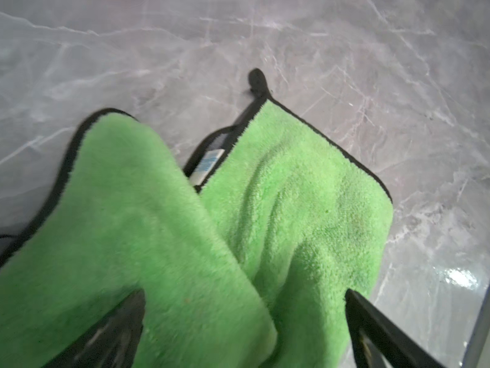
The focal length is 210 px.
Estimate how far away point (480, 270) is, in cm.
16.6
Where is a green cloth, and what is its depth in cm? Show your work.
Position in the image: (244, 258)
Opposite edges: (35, 234), (387, 233)
Apparent size = sqrt((387 - 35)^2 + (234 - 233)^2) = 352 px
True size ≈ 22.1 cm
Depth = focal length * true size / apparent size = 210 * 22.1 / 352 = 13.2 cm
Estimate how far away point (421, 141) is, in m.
0.190
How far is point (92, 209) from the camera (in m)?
0.113
